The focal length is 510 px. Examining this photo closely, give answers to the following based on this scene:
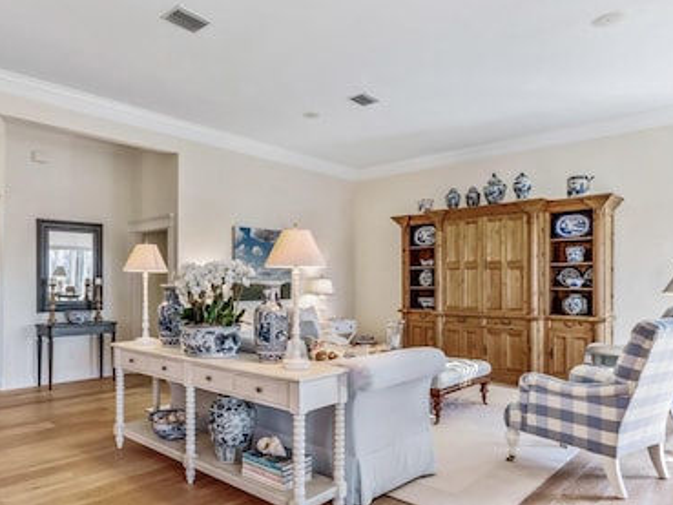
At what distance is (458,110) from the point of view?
5896 millimetres

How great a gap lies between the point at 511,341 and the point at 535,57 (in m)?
3.27

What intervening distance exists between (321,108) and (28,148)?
348 centimetres

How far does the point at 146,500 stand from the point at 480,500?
191cm

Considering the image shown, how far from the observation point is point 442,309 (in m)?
7.09

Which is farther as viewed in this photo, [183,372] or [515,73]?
[515,73]

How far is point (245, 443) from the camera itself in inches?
122

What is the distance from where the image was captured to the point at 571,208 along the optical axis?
21.2 ft

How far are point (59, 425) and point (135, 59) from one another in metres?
3.18

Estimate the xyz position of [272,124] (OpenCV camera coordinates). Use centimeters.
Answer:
(-79, -149, 610)

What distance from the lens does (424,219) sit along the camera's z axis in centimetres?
741

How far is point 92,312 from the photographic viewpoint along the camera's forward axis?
20.2 feet

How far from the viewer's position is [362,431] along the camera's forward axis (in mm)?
2892

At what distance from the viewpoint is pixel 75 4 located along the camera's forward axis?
326cm

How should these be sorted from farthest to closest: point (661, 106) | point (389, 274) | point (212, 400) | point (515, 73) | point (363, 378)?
point (389, 274), point (661, 106), point (515, 73), point (212, 400), point (363, 378)

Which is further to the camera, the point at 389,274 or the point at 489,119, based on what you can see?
the point at 389,274

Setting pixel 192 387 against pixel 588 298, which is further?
pixel 588 298

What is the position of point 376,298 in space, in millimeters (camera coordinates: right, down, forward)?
(564, 728, 8244)

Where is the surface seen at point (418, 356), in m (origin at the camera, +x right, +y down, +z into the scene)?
(0.46, 0.62, 3.16)

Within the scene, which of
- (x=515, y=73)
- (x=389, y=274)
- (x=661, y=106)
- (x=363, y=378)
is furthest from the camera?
(x=389, y=274)

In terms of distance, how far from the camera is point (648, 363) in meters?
3.22

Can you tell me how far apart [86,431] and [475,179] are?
19.0 feet

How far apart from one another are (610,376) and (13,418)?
4718 mm
